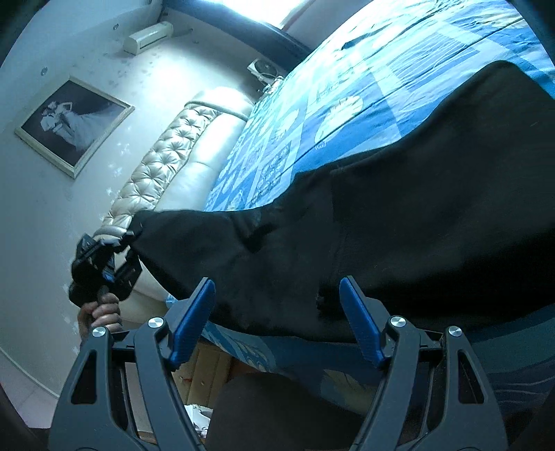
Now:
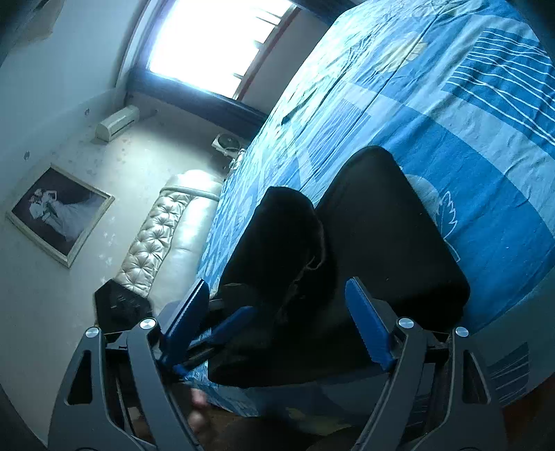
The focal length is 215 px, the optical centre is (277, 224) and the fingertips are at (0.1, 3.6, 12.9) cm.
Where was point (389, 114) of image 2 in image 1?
[503, 55]
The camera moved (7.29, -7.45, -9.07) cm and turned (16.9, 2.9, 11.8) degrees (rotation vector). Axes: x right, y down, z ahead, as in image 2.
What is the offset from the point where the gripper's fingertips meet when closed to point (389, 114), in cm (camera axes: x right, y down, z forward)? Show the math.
Match in image 1: (503, 55)
Lens distortion: too large to triangulate
Depth ~ 23.5 cm
Right of the camera ~ 15.3 cm
Down from the camera ~ -15.0 cm
From the fingertips = (right, down, depth) - fingertips = (15.3, -15.0, 23.5) - (0.1, 3.6, 12.9) = (15.2, -18.6, 10.6) cm
Is that point where the fingertips would close? no
